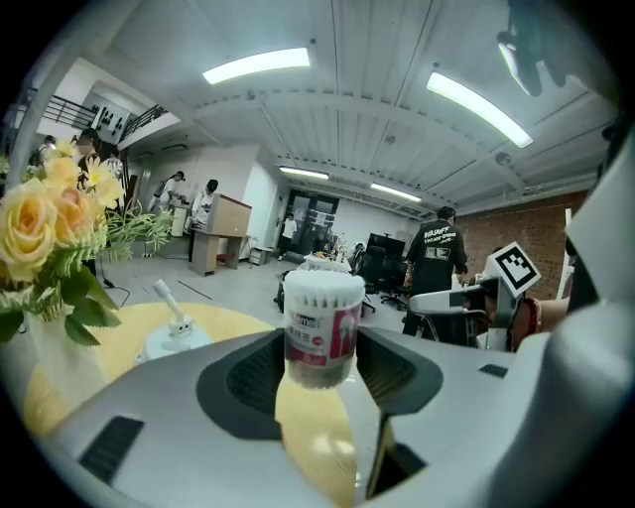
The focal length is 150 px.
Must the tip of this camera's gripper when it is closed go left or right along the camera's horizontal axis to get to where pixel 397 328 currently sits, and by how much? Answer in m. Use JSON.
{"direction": "right", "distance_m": 1.242}

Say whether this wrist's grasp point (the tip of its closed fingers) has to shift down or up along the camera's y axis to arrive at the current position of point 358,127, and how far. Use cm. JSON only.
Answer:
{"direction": "up", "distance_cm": 200.4}

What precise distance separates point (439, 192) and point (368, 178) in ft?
5.639

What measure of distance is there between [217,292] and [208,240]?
774mm

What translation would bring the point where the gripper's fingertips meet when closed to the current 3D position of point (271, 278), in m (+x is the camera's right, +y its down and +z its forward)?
(-0.934, 0.418, 2.818)

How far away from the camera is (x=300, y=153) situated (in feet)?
10.033

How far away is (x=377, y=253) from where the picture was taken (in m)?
2.589

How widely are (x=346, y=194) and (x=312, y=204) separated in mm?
1114

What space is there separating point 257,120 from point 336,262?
9.291 ft

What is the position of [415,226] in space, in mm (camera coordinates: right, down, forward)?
(3174, -921, 4307)

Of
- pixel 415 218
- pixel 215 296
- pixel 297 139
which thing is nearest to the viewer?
pixel 215 296

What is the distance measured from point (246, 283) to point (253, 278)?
0.315m

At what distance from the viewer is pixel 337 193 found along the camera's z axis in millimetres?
4342

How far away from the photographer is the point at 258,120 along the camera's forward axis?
2.016 metres

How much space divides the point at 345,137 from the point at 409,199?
2620mm

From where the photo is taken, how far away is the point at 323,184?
4097 mm

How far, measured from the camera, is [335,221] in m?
4.535

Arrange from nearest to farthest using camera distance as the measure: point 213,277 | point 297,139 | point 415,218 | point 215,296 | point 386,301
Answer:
point 215,296
point 213,277
point 297,139
point 386,301
point 415,218

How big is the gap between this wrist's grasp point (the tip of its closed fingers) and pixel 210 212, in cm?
242.3

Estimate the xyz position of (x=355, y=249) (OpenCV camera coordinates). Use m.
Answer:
(0.816, -0.117, 3.113)

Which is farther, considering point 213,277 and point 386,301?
point 386,301

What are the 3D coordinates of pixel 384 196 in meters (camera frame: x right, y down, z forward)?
(1.877, -1.627, 3.823)

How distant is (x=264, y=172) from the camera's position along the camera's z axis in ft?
10.718

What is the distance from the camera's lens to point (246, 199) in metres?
2.967

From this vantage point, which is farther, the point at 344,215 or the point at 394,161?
the point at 344,215

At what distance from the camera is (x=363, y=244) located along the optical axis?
10.113 ft

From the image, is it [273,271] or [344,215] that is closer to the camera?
[273,271]
